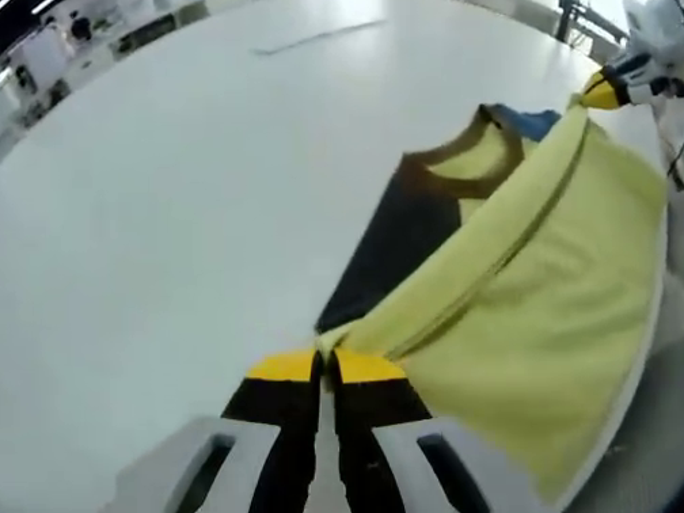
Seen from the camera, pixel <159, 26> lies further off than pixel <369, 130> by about 1553 millimetres.
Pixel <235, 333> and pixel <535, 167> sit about 231 millimetres from each other.
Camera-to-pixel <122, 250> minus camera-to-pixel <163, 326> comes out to 29 millimetres.
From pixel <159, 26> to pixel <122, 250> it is 3293 millimetres.
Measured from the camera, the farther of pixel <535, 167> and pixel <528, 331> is pixel <535, 167>.
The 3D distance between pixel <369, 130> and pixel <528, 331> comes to 196 millimetres.
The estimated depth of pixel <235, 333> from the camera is 150 millimetres.
